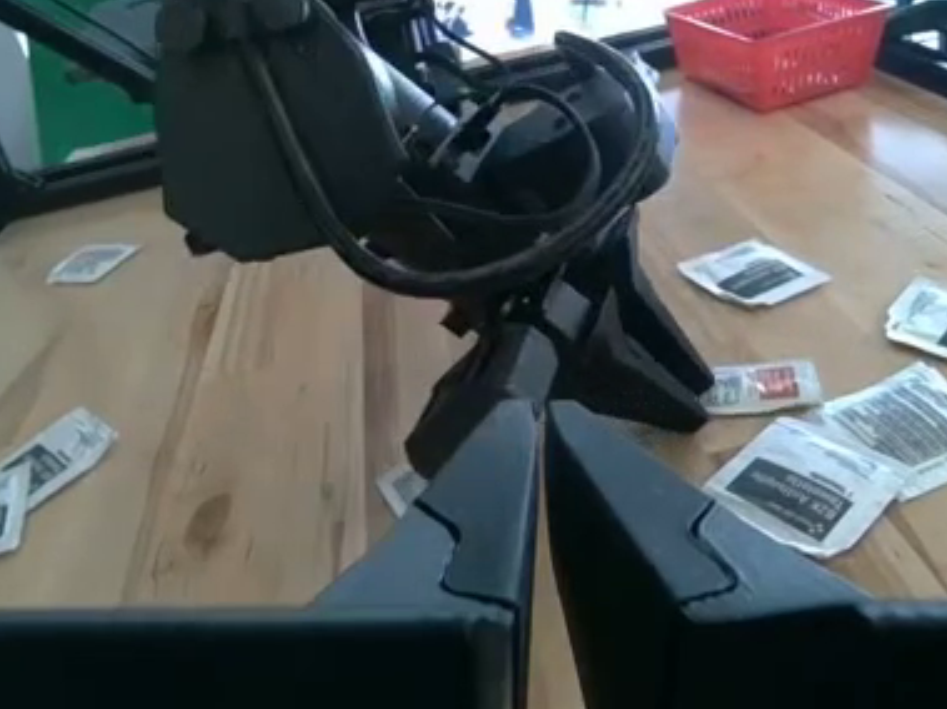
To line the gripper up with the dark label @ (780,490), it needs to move 9.6 cm to the right.
